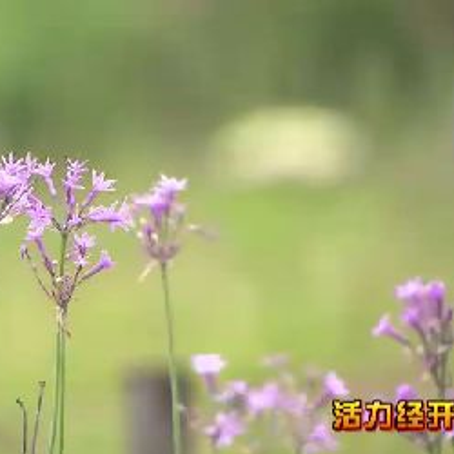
Identify whichever of the purple flower at [68, 227] and the point at [413, 146] lies farther from the camera. Reply in plain English.

Farther: the point at [413, 146]

Are the camera and the point at [264, 93] less than 400 mm apart? Yes or no?

no

Tell me the distance between the camera and the point at [255, 347]. Reply in plain English.

The point at [255, 347] sits about 988 mm away.

